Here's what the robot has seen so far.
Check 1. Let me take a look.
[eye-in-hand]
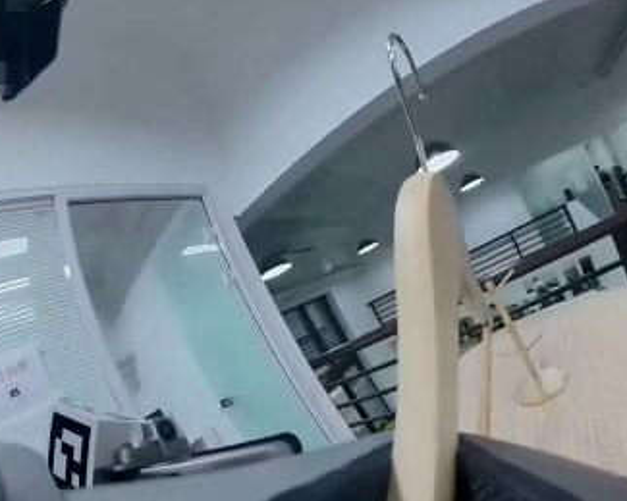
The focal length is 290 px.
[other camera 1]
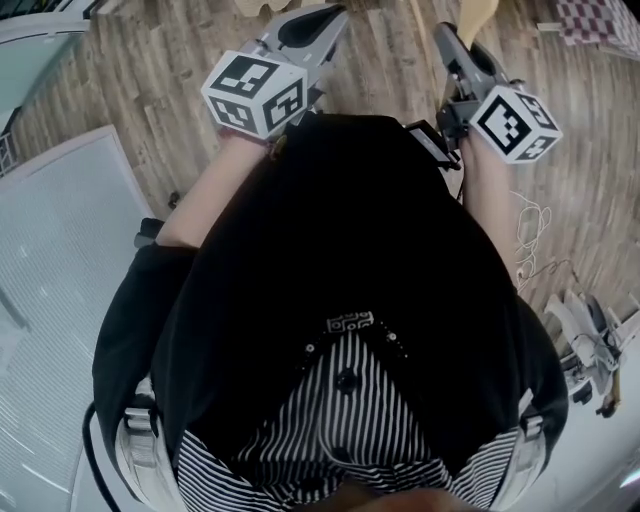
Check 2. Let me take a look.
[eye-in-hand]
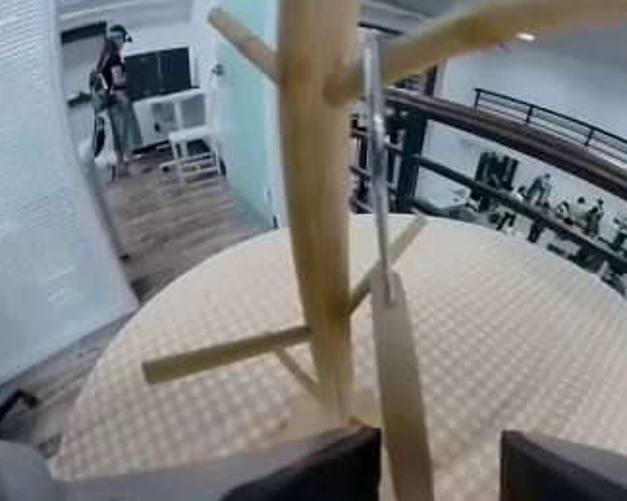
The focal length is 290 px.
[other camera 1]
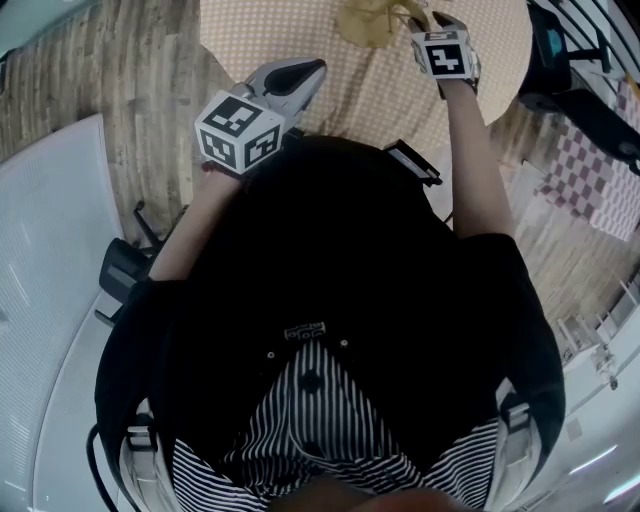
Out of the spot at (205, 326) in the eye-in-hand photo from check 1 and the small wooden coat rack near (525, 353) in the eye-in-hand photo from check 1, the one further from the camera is the spot at (205, 326) in the eye-in-hand photo from check 1.
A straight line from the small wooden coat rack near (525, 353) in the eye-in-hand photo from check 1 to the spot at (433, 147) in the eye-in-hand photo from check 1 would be 2.89 m long.
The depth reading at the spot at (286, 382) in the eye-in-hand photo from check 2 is 0.37 m.
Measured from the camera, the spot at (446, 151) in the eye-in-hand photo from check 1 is 2.89 m away.
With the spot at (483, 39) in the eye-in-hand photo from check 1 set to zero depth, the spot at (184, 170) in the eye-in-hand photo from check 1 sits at 0.95 m.
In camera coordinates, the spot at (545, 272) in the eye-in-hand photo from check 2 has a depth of 0.48 m.
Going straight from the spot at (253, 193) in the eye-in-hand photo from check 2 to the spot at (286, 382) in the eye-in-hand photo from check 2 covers 1.90 m.
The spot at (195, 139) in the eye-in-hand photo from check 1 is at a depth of 2.42 m.
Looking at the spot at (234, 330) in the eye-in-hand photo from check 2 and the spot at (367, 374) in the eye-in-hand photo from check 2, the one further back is the spot at (234, 330) in the eye-in-hand photo from check 2.
